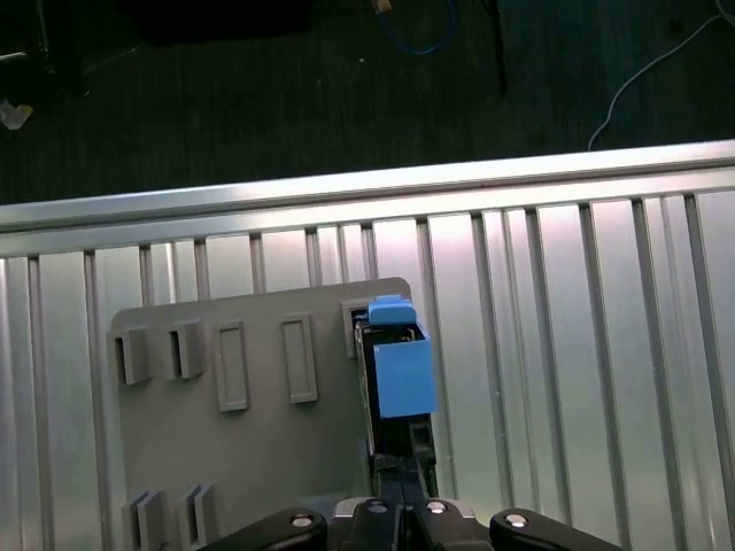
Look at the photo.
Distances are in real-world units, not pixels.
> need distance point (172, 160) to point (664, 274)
approx. 112.5 centimeters
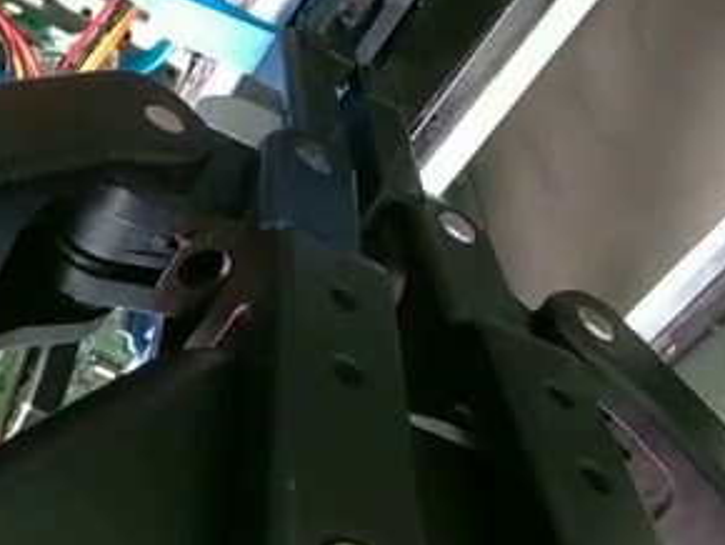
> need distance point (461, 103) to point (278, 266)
approx. 7.8 centimeters
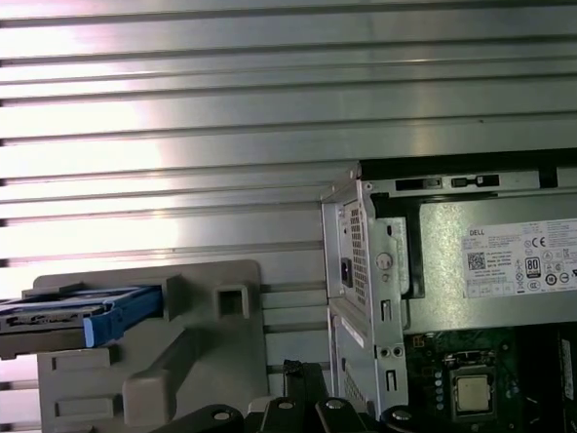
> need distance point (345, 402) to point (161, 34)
approx. 39.4 centimeters
